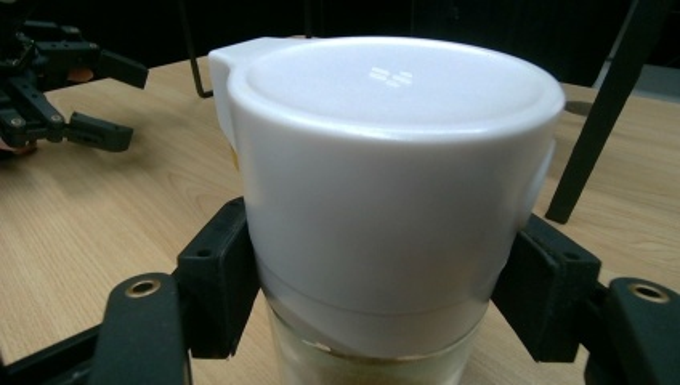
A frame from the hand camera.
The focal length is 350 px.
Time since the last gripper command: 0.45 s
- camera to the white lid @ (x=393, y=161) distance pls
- About 5.0 centimetres.
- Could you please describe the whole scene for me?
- A white container top sits on a clear, glass-like base between two black gripper jaws, above a light wood-grain table. Another black robotic gripper is visible at the upper left, and the background is dark.
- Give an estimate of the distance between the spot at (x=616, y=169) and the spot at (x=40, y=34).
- About 43.7 centimetres.
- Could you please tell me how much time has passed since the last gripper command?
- It has been 0.45 s since the last gripper command.
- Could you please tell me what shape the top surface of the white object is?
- The top surface of the white object is round.
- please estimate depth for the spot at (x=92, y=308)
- About 16.0 centimetres.
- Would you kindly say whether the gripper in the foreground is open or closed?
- The gripper is partly open, with its two jaws on either side of the white object.
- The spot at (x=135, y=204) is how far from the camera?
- About 22.3 centimetres.
